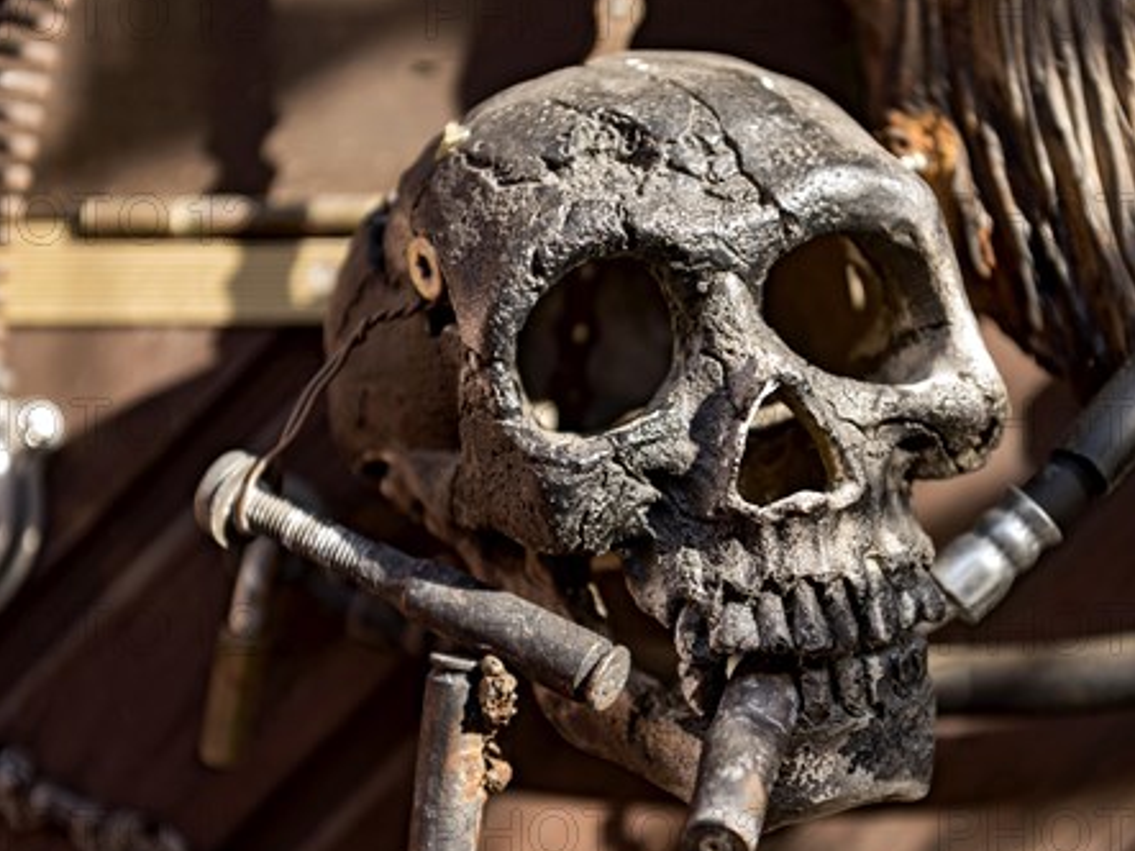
1. Give me a length estimate for the rusted metal part at (x=418, y=585). Report lengths in mm.
114 millimeters
2. For my lab report, what is the width of the human skull, in mm?
142 millimeters
3. Please determine how far apart the rusted metal part at (x=418, y=585) and the human skull at (x=685, y=383) are. Report lengths in mm.
82 millimeters
